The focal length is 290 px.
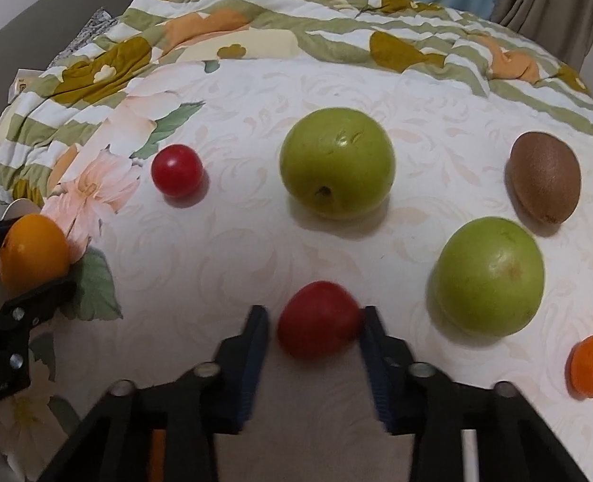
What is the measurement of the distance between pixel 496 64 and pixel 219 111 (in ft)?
2.30

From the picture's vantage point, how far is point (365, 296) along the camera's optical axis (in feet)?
0.42

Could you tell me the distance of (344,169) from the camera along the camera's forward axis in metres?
0.11

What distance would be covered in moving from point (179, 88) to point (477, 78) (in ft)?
1.74

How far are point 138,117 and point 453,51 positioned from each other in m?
0.62

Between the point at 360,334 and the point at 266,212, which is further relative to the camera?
the point at 266,212

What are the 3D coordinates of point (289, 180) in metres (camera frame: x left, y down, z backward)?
(0.003, -0.027, -0.127)

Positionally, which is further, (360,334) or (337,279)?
(337,279)

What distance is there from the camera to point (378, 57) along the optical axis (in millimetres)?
497

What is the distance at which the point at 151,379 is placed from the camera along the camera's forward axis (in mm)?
118

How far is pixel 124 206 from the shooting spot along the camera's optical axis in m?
0.17

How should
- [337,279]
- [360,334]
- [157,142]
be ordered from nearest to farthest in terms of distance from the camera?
[360,334] → [337,279] → [157,142]

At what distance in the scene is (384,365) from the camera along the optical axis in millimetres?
80

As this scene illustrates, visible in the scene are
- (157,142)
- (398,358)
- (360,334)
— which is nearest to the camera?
(398,358)

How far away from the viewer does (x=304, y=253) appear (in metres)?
0.14

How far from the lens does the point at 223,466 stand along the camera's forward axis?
0.10 m

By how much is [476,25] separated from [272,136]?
0.98 m

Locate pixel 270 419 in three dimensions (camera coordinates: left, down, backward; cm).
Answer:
(1.2, 7.6, -10.8)

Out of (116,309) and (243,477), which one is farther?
(116,309)

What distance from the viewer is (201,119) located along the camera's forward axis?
0.643 feet

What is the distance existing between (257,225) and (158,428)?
0.11 metres

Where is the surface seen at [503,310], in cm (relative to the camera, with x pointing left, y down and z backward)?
(-7.5, 2.5, -8.4)

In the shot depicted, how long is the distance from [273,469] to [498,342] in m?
0.12
